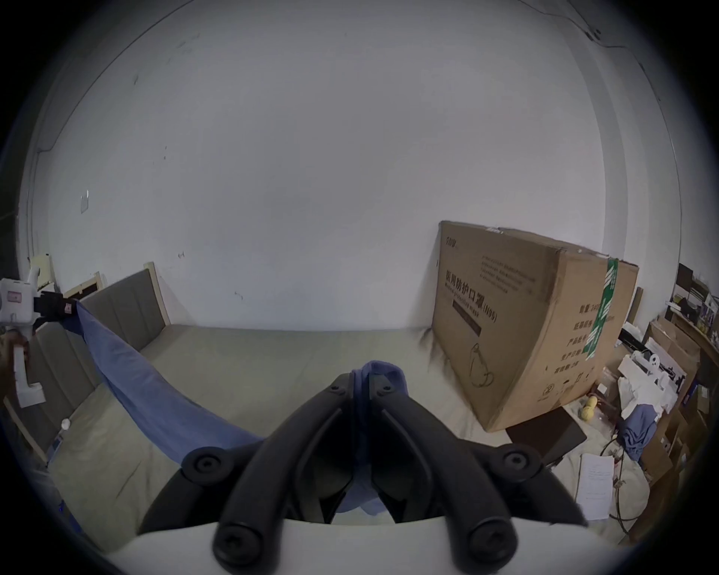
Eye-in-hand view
**Question:** what depth is the surface at (339, 156) at
Report lengths in centimeters. Answer in a sentence.
**Answer:** The surface at (339, 156) has a depth from the camera of 73.4 cm.

**Question:** Estimate the camera's range to the surface at (506, 306). Report lengths in centimeters. Answer in a sentence.
**Answer:** Measured from the camera, the surface at (506, 306) is 42.7 cm away.

**Question:** how far away is the surface at (506, 306) from the surface at (182, 226)
Report lengths in centimeters. Answer in a sentence.
**Answer:** A straight line from the surface at (182, 226) to the surface at (506, 306) would be 133.7 cm long.

**Question:** how far the surface at (339, 156) from the surface at (440, 152)
Report lengths in centimeters. Answer in a sentence.
**Answer:** The actual distance between the surface at (339, 156) and the surface at (440, 152) is close to 41.3 cm.

**Question:** How far is the surface at (220, 396) from where the picture was taken? Report lengths in centimeters. Answer in a sentence.
**Answer:** The distance from the camera to the surface at (220, 396) is 53.6 cm.

**Question:** Checking: how far is the surface at (440, 152) from my camera right now? Report lengths in centimeters. Answer in a sentence.
**Answer:** The range from the camera to the surface at (440, 152) is 71.9 cm.

